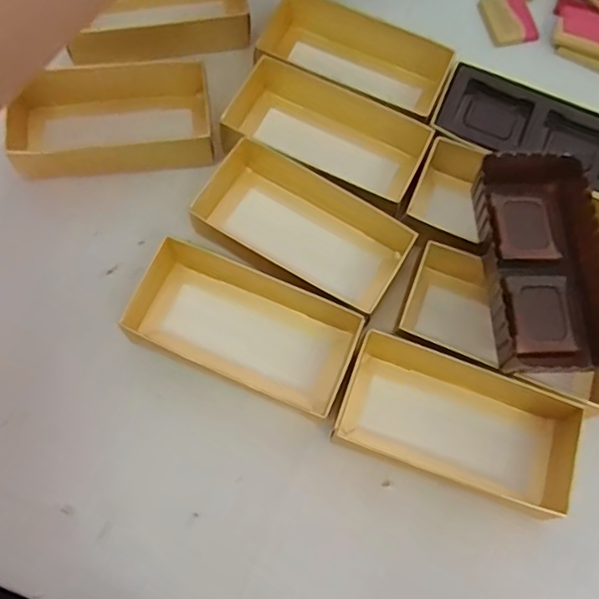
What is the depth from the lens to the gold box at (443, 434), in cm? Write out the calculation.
Opposite edges: (349, 381), (575, 465)
Physical size across the line of sight ≈ 12.5 cm
Apparent size = sqrt((575 - 349)^2 + (465 - 381)^2) = 241 px
Focal length ≈ 590 px
Distance = focal length * physical size / apparent size = 590 * 12.5 / 241 = 30.6 cm
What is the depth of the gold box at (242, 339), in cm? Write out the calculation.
Opposite edges: (139, 282), (346, 369)
Physical size across the line of sight ≈ 12.3 cm
Apparent size = sqrt((346 - 139)^2 + (369 - 282)^2) = 225 px
Distance = focal length * physical size / apparent size = 590 * 12.3 / 225 = 32.3 cm
